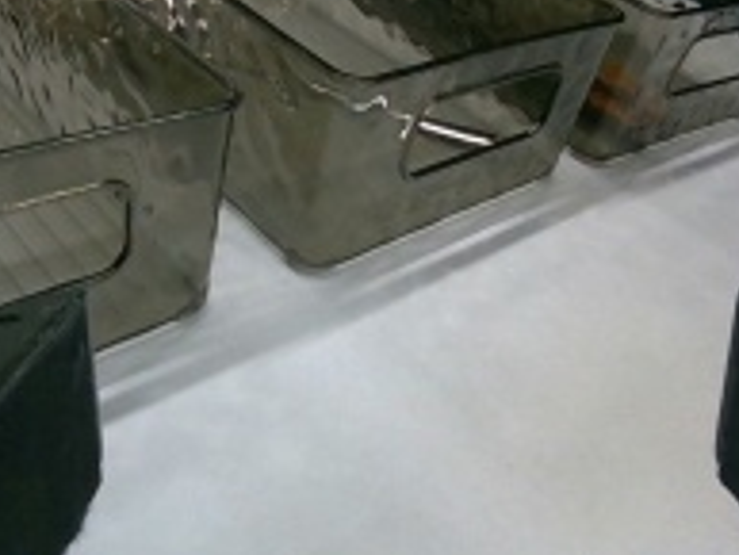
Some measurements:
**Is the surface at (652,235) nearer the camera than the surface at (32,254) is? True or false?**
False

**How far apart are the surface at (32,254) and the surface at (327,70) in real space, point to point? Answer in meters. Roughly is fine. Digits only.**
0.11

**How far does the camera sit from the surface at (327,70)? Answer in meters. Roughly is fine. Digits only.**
0.24

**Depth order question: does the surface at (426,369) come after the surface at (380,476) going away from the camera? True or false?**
True

